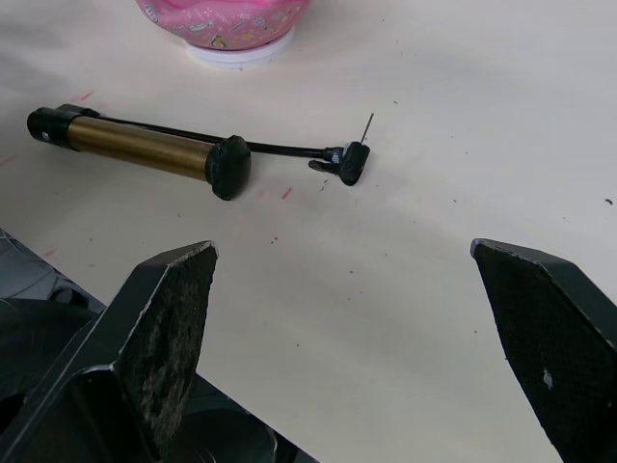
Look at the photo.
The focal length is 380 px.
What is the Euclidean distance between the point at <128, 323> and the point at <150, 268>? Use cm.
1.5 centimeters
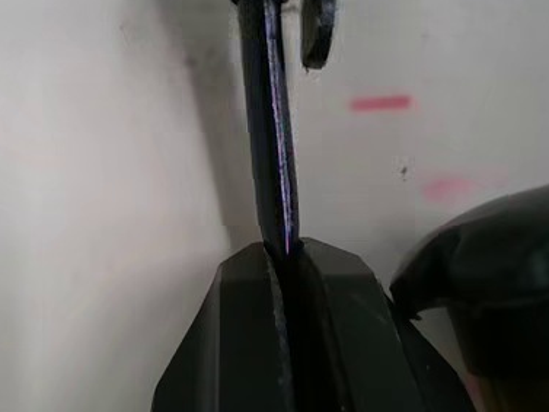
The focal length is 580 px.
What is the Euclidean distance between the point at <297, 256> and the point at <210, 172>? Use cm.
2.6 centimeters
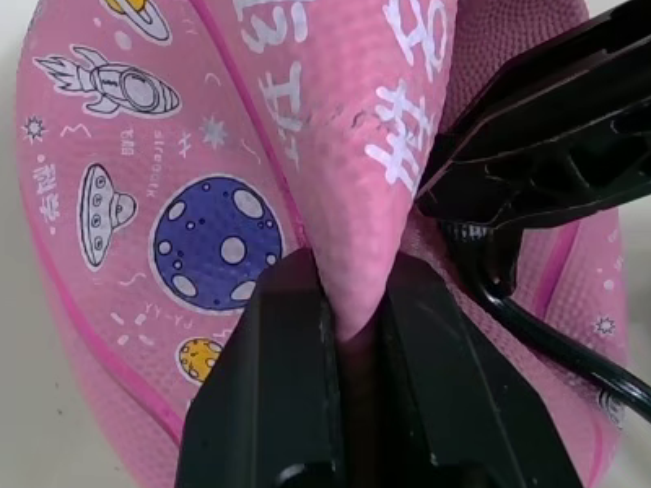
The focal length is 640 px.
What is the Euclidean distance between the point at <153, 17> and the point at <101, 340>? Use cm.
6.6 centimeters
